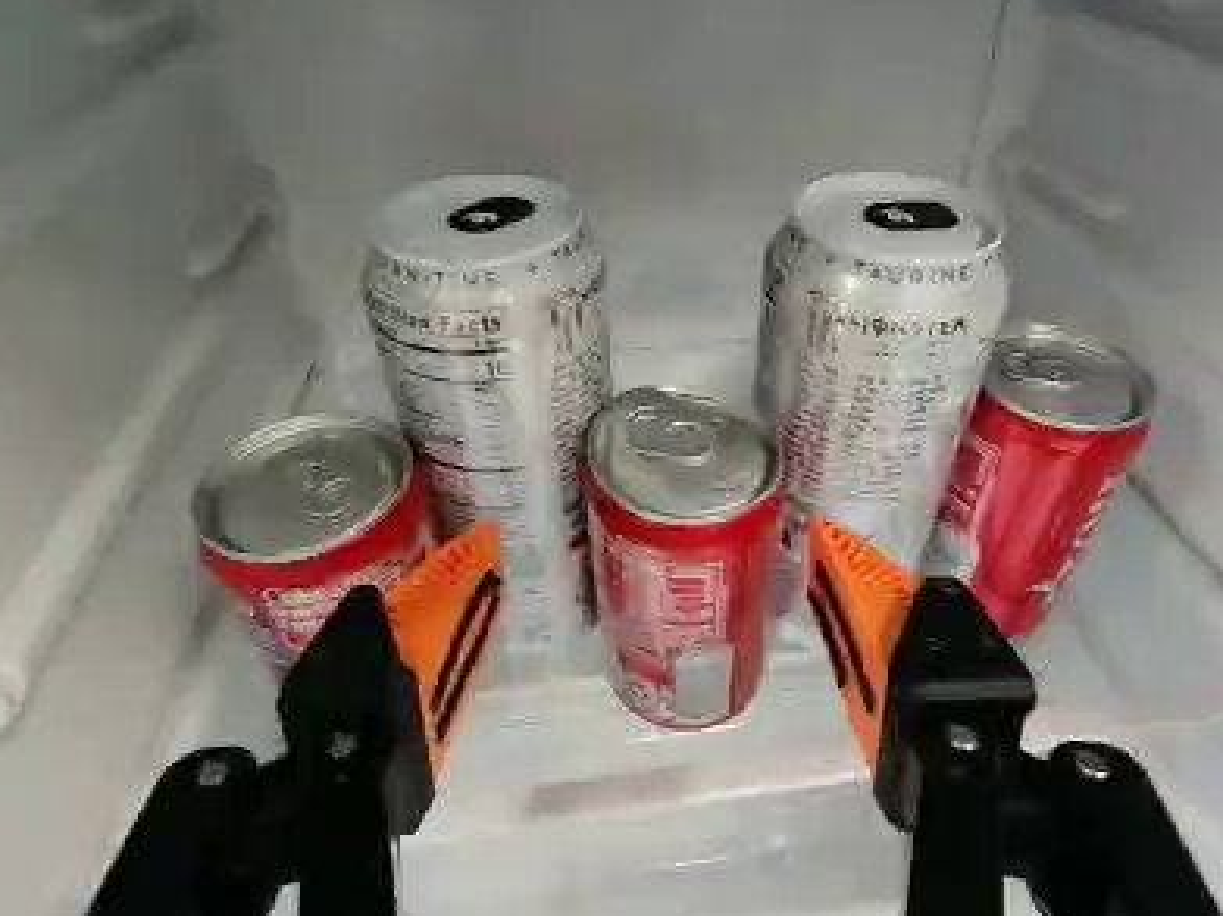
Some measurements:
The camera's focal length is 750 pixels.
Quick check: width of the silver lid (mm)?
Maybe 50 mm.
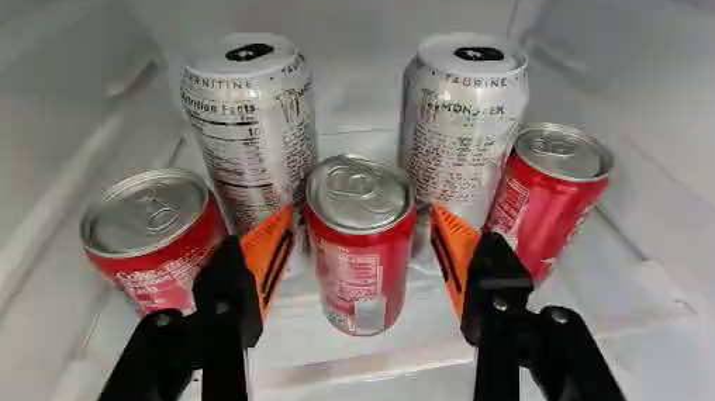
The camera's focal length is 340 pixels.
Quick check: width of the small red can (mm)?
Maybe 50 mm.
